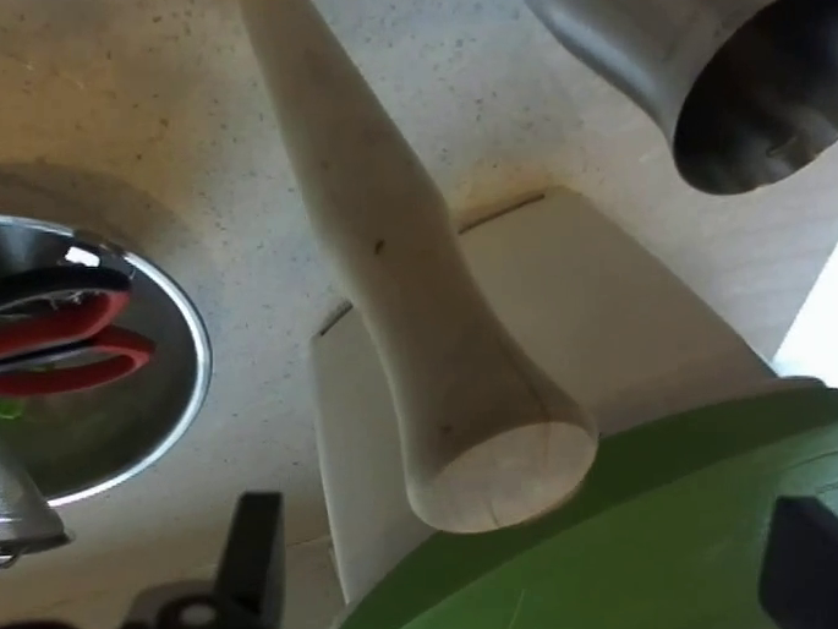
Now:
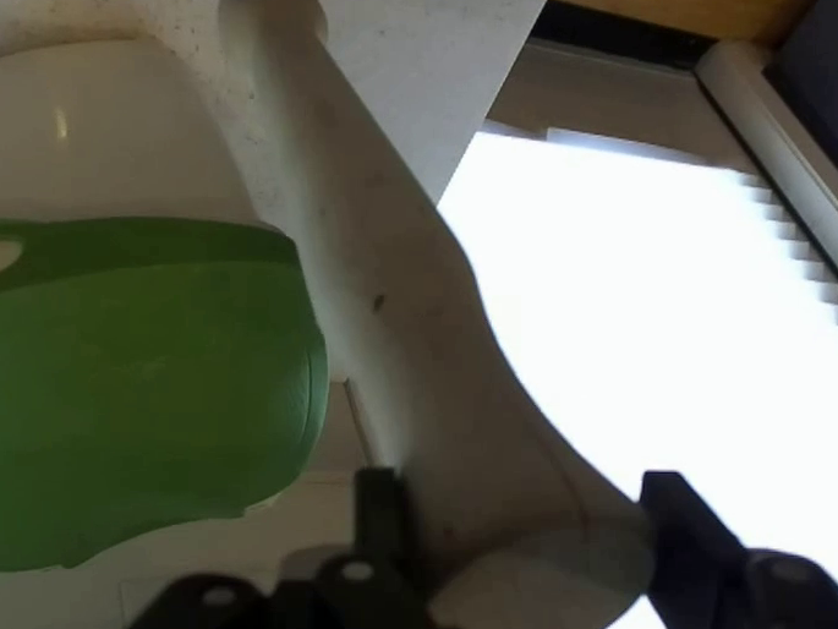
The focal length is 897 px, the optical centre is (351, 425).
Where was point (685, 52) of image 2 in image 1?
out of view
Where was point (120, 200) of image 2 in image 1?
[650, 394]
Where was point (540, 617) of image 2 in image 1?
moved
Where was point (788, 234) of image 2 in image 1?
out of view
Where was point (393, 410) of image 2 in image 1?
moved
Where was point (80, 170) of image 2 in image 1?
[588, 368]
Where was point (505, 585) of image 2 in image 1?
moved
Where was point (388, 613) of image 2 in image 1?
on the gripper
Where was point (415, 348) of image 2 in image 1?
moved
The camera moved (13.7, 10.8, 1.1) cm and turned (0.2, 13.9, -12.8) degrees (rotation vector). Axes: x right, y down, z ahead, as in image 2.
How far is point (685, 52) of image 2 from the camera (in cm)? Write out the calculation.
Same point in image 1: out of view, so can't triangulate
Depth ~ 183.6 cm
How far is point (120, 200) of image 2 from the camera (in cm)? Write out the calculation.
Same point in image 1: (650, 394)
Lens distortion: small
Corrected for the turn = (650, 394) rotated by (-0.2, -13.9, 12.8) degrees = (423, 439)
Disparity in x = 423 - 120 = 303 px
Pixels from centre = 423 - 351 = 72 px
Depth = (focal length * move right - pixels from centre * move ahead) / disparity = (897 * 13.7 - 72 * 1.1) / 303 = (12288.9 - 79.2) / 303 = 12209.7 / 303 = 40.3 cm
